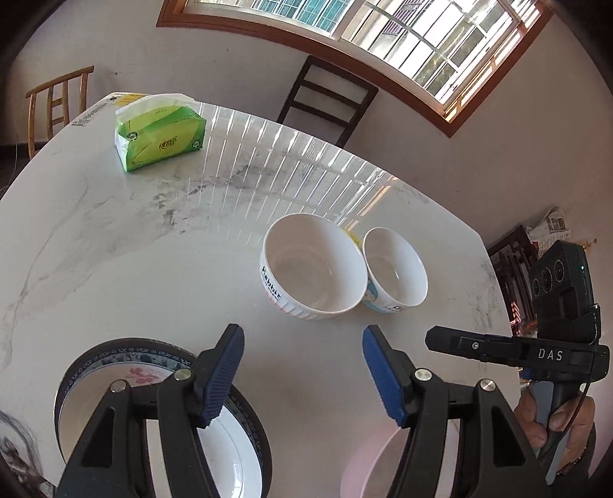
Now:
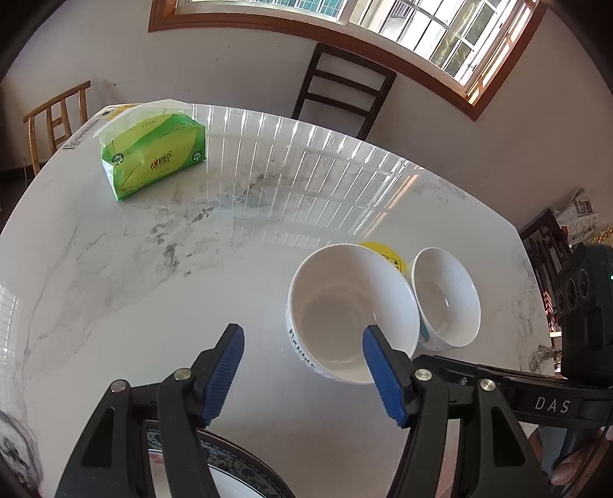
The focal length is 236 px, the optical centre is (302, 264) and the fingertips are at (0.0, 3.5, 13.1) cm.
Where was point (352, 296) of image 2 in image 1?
[312, 256]
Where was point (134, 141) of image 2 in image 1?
[147, 124]
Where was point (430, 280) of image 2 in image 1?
[382, 257]
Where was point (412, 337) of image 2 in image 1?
[360, 291]
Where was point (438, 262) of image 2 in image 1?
[390, 242]
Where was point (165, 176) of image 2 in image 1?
[168, 157]
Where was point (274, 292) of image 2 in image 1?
[251, 253]
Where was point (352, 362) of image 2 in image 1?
[311, 309]
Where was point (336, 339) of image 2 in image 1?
[298, 290]
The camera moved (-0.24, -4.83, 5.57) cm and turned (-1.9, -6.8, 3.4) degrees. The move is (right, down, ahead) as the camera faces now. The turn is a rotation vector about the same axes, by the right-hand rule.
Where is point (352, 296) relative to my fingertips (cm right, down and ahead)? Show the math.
Same point in image 1: (312, 256)
Lens distortion: small
Corrected for the turn = (312, 256) rotated by (1.9, 6.8, -3.4) degrees = (340, 247)
Disparity in y = 247 − 296 = -49 px
Pixels from centre = 247 − 264 = -17 px
Depth = (focal length × move down − pixels from centre × move ahead) ÷ disparity = (236 × (-4.83) − (-17) × 5.57) ÷ (-49) = (-1139.88 − (-94.69)) ÷ (-49) = -1045.19 ÷ (-49) = 21.3 cm
Right of the camera ≈ 4.7 cm
Down from the camera ≈ 3.0 cm
Offset = (right, down, depth) − fingertips = (4.7, 3.0, 21.3) − (0.0, 3.5, 13.1) = (4.7, -0.5, 8.2) cm
Between the fingers? no
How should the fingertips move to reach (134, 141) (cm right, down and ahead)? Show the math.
Same point in image 1: (147, 124)
Lens distortion: too large to triangulate
Depth by eye ≈ 19.1 cm
Right of the camera ≈ -19.2 cm
Down from the camera ≈ -14.1 cm
Offset = (right, down, depth) − fingertips = (-19.2, -14.1, 19.1) − (0.0, 3.5, 13.1) = (-19.2, -17.6, 6.0) cm
Between the fingers? no
